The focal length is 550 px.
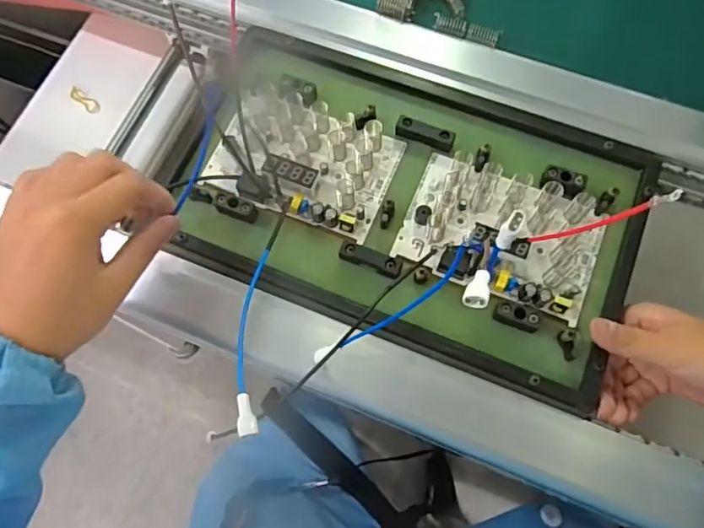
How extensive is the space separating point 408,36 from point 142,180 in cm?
25.8

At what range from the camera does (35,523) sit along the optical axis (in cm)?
104.3

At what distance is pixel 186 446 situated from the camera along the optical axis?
43.70 inches

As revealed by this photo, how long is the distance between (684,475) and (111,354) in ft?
3.517

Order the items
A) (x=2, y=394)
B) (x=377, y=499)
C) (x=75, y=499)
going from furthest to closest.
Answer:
1. (x=75, y=499)
2. (x=377, y=499)
3. (x=2, y=394)

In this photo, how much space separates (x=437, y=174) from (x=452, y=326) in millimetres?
117

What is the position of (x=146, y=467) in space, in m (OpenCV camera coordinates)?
(-0.408, 0.405, 1.097)

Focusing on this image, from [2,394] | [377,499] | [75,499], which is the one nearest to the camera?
[2,394]

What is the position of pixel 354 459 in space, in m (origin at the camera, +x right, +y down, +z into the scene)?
(0.002, 0.182, 0.514)

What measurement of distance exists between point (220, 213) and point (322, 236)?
7.8cm

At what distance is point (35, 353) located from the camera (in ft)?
0.911

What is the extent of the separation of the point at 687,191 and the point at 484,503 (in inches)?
13.14

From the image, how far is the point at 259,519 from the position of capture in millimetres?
486

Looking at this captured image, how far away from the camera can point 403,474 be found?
54.3 centimetres

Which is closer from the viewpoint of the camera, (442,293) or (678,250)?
(442,293)

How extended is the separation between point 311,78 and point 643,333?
0.996ft

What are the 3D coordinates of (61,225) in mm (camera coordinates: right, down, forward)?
(-146, -19, 278)

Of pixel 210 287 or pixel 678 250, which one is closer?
pixel 210 287

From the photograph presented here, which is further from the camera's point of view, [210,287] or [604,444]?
[210,287]

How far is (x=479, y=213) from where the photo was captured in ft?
1.328

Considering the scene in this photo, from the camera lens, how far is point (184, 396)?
1132mm

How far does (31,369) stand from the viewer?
27.4 cm

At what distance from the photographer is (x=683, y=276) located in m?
0.505
